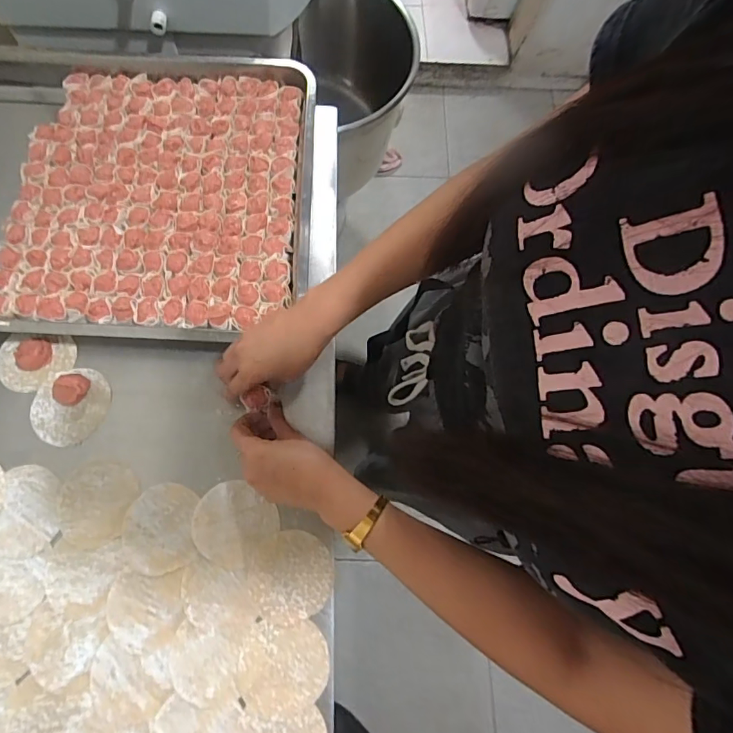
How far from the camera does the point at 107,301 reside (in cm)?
47.0

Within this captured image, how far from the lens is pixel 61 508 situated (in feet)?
1.45

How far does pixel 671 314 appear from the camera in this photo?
0.18 meters

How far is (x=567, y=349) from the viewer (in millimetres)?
211

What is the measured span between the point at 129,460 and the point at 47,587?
13.9cm

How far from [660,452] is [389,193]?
55.66 inches

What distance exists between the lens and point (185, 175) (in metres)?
0.52

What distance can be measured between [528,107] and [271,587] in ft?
5.71

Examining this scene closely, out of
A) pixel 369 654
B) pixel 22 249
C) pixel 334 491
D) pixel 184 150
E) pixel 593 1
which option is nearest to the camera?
pixel 334 491

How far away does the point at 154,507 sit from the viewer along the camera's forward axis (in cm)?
46.1

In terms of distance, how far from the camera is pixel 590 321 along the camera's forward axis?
204mm

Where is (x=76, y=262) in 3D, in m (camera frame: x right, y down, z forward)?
(-0.339, -0.121, 0.474)

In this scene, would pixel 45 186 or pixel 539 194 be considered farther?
pixel 45 186

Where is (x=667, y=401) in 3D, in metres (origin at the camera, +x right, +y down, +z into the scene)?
(0.106, 0.011, 0.184)

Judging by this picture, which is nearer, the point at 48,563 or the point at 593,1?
the point at 48,563

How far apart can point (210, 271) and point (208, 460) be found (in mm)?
214

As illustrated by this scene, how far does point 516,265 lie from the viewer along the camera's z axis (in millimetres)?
231

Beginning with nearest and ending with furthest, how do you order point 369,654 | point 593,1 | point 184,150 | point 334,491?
point 334,491, point 184,150, point 369,654, point 593,1

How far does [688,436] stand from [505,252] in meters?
0.11

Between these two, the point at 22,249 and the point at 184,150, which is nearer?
the point at 22,249

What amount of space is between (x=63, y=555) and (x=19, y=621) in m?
0.07

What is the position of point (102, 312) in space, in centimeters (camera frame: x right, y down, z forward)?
(-29.8, -6.2, 46.7)

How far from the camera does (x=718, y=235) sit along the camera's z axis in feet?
0.57
